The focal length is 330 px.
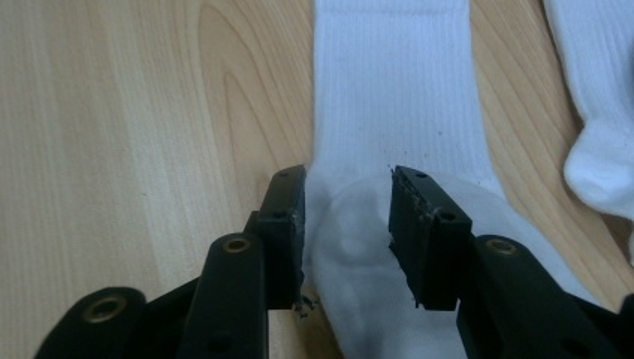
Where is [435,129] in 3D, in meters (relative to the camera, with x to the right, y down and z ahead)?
(0.050, -0.021, 0.136)

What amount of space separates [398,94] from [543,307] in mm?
104

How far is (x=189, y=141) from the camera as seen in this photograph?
132 mm

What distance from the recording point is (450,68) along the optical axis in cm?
14.4

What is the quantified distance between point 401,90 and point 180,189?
0.10 m

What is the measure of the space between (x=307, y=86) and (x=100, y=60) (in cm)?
9.1

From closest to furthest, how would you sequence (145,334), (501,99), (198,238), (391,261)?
1. (145,334)
2. (391,261)
3. (198,238)
4. (501,99)

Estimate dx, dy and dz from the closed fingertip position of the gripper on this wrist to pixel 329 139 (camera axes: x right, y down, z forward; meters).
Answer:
(-0.003, -0.023, 0.022)

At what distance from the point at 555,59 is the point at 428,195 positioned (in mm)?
126

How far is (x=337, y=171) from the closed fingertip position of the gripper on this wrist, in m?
0.02

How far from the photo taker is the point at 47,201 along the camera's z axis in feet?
0.41

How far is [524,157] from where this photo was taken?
137mm

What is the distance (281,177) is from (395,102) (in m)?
0.07

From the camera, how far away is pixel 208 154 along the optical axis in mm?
131

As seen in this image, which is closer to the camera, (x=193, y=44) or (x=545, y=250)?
(x=545, y=250)

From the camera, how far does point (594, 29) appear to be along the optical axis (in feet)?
0.51

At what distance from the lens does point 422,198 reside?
0.262 ft

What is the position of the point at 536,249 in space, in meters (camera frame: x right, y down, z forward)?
(0.071, 0.023, 0.105)

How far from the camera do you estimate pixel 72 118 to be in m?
0.13

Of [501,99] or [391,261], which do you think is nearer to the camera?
[391,261]

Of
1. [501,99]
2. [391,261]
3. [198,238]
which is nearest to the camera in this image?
[391,261]

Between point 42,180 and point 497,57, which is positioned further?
point 497,57

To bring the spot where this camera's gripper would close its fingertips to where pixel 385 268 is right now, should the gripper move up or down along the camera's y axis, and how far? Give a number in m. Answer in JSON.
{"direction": "down", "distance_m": 0.021}

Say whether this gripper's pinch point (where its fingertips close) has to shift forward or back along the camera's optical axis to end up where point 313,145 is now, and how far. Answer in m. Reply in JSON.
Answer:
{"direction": "forward", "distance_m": 0.022}

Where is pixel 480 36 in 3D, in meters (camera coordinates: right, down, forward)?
(0.078, -0.067, 0.153)

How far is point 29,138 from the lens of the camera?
0.13 m

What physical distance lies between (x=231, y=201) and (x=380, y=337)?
72mm
